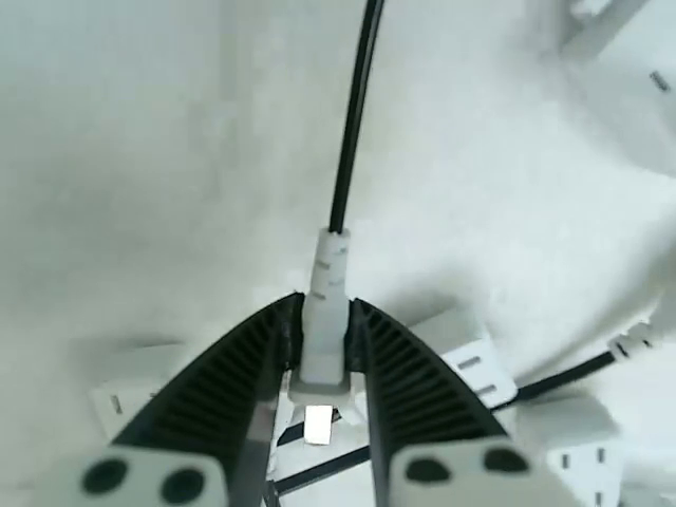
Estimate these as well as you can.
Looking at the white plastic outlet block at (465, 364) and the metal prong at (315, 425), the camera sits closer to the metal prong.
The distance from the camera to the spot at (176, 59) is 0.135 m.
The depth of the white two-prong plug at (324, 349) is 0.120 m.
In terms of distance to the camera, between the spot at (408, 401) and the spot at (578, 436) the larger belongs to the spot at (578, 436).
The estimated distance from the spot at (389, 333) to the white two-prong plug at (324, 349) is 0.017 m.
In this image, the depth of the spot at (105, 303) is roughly 0.162 m.
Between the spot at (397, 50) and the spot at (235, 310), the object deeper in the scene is the spot at (235, 310).
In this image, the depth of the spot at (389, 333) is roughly 0.115 m.
